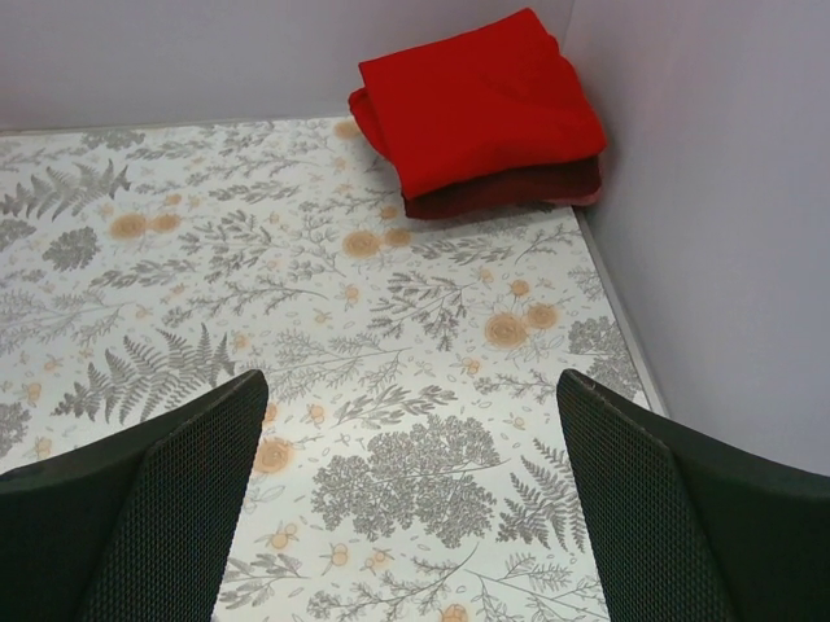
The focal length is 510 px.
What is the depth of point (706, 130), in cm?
39.9
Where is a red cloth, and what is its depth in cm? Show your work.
Position in the image: (483, 103)
Edges: (372, 143), (577, 76)
Size in the image = √((577 - 372)² + (143 - 76)²) = 216 px
Physical size ≈ 22.6 cm
Distance from the camera = focal length · physical size / size in the image = 510 · 22.6 / 216 = 53.4 cm
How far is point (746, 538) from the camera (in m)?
0.064
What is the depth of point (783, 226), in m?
0.334
